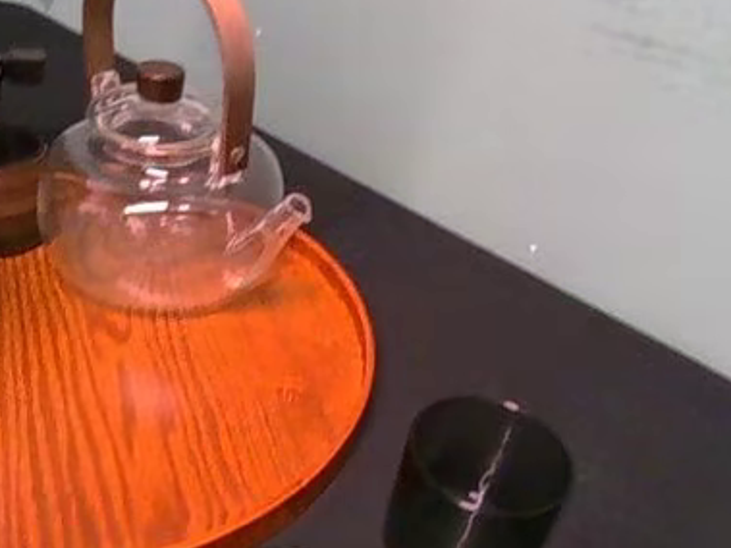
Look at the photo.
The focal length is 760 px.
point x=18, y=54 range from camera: 16.2 in
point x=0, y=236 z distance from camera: 17.1 in
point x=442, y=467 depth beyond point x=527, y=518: 2.7 in
